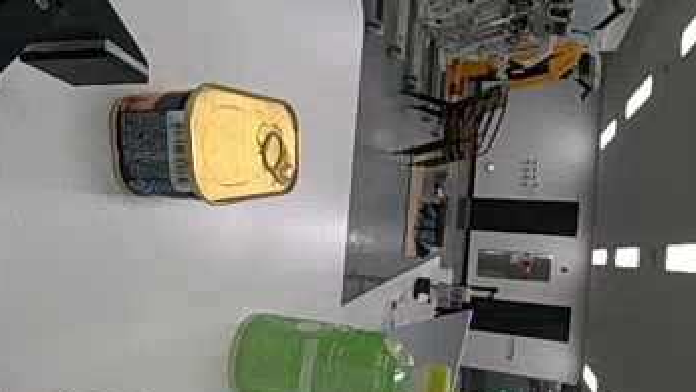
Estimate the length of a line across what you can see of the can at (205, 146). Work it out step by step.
True size ≈ 5.2 cm
Opposite edges: (205, 85), (205, 201)
Size in pixels = 201 - 85 = 116 px
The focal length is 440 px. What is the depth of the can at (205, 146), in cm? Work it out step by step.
Distance from the camera = focal length × true size / size in pixels = 440 × 5.2 / 116 = 19.7 cm
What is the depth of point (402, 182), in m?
4.13
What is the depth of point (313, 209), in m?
0.43
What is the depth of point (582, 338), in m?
7.39
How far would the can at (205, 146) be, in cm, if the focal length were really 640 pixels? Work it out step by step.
Distance from the camera = focal length × true size / size in pixels = 640 × 5.2 / 116 = 28.7 cm
